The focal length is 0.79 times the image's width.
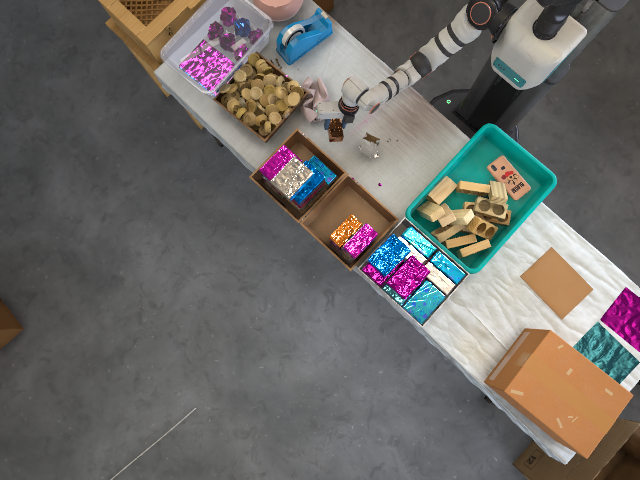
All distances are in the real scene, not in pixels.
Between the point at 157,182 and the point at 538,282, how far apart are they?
186.8 centimetres

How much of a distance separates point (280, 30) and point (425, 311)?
1.172 m

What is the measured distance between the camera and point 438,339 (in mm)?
1740

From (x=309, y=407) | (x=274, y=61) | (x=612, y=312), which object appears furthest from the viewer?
(x=309, y=407)

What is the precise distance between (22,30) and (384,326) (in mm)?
2508

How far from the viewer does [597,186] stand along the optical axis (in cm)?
255.1

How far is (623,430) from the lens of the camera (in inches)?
73.88

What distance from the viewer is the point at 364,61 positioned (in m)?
1.896

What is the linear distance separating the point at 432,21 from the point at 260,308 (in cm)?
176.2

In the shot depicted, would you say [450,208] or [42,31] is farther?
[42,31]

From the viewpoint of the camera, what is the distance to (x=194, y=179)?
2.614 metres

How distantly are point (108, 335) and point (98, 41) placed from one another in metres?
1.571

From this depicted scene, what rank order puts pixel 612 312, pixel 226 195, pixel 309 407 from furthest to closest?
pixel 226 195, pixel 309 407, pixel 612 312

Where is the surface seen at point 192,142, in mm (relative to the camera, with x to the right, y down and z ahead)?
(-665, -509, 2644)

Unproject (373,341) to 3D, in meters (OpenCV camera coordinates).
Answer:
(0.261, 0.495, 2.470)

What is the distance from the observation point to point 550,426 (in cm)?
149.0

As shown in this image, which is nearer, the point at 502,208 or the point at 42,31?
the point at 502,208

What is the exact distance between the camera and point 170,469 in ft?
7.904

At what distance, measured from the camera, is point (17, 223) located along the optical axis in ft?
8.550

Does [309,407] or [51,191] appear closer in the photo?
[309,407]

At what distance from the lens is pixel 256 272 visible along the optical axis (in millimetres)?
2535

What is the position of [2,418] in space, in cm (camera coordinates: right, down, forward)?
(-154.4, 86.8, 246.5)

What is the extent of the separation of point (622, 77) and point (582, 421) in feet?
6.427
